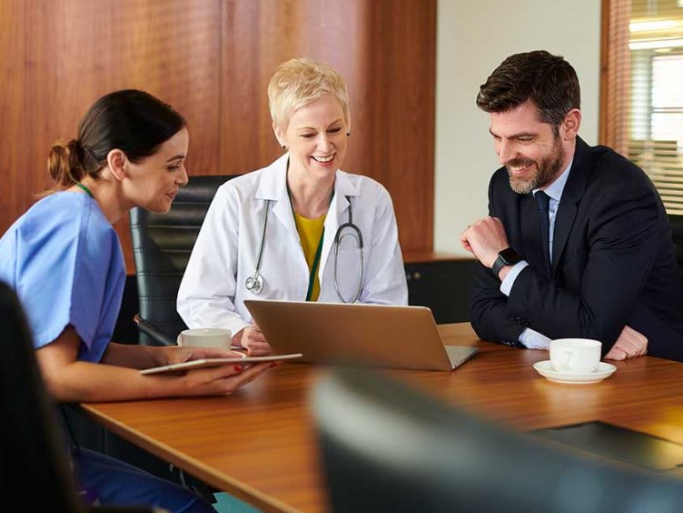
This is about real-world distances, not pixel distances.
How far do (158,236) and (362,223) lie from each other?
661mm

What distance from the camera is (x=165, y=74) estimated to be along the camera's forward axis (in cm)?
471

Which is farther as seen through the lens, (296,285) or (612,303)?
(296,285)

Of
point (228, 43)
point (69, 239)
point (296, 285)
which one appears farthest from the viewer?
point (228, 43)

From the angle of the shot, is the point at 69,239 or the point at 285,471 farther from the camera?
the point at 69,239

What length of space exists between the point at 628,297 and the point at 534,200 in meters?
0.40

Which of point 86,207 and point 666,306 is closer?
point 86,207

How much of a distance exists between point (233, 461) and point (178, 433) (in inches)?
7.8

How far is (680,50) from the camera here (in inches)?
173

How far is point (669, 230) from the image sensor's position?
2.56 m

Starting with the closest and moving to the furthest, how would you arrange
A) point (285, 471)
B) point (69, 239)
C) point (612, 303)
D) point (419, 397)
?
point (419, 397), point (285, 471), point (69, 239), point (612, 303)

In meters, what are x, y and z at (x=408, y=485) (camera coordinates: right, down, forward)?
(0.04, 0.12, 0.57)

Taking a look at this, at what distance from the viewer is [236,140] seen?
493 cm

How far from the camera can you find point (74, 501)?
1.10 metres

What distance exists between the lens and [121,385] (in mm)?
1867

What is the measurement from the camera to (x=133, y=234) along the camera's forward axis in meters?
3.27

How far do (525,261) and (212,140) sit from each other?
8.71ft

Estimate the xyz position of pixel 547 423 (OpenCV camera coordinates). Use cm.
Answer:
(33, 27, 171)

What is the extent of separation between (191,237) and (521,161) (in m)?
1.11

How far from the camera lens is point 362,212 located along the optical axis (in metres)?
2.98

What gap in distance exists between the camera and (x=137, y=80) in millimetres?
4646

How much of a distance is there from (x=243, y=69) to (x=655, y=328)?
9.53ft

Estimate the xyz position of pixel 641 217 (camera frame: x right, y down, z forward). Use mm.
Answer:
(691, -89, 2447)
